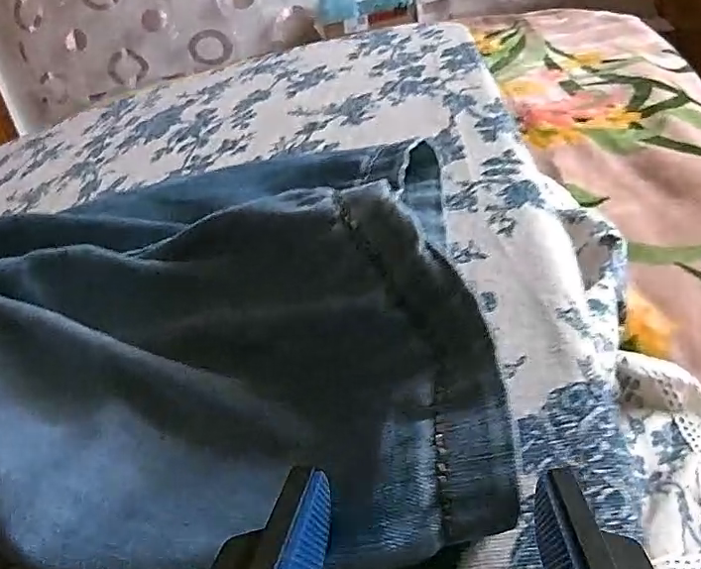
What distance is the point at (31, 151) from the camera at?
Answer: About 55.5 centimetres from the camera.
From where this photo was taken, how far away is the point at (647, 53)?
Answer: It's roughly 109.3 centimetres from the lens.
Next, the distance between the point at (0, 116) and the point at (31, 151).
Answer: Just about 210.2 centimetres.
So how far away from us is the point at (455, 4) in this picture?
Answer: That's 201.7 centimetres.
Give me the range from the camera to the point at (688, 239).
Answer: It's roughly 64.3 centimetres from the lens.
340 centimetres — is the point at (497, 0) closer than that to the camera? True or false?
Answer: True
